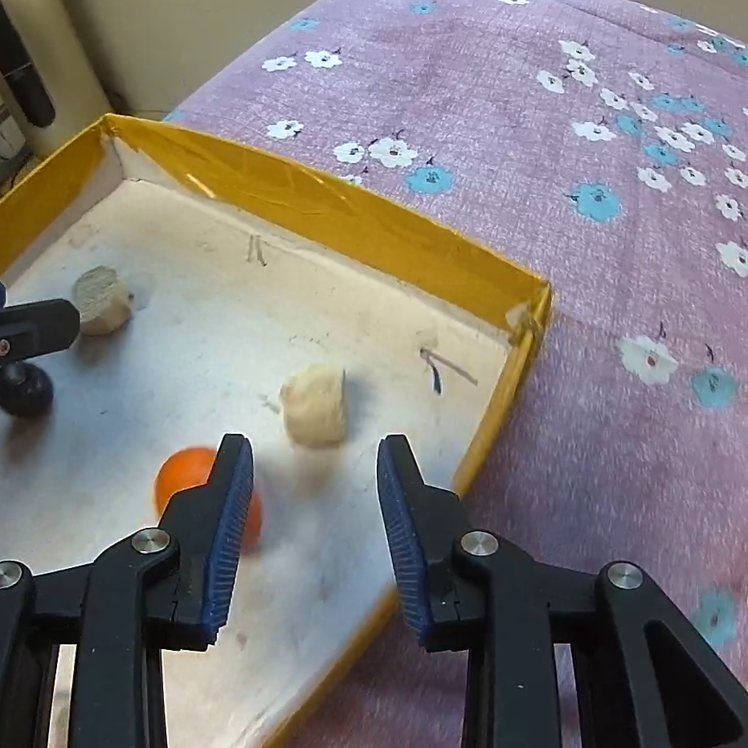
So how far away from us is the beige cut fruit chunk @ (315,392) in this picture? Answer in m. 0.157 meters
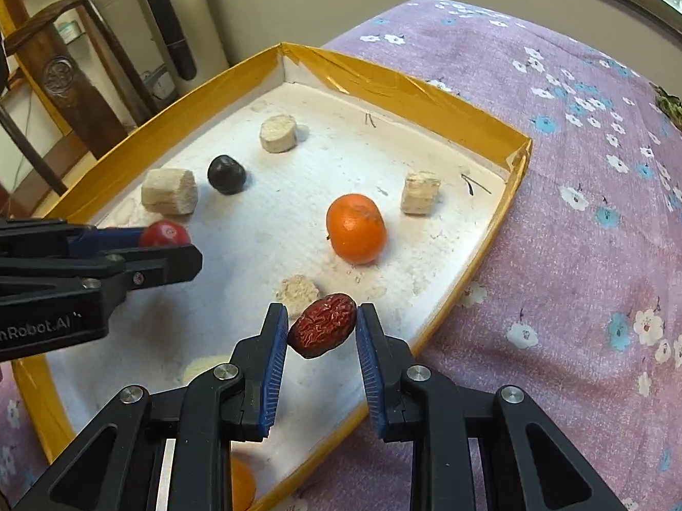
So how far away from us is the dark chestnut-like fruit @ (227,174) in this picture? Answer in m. 0.195 meters
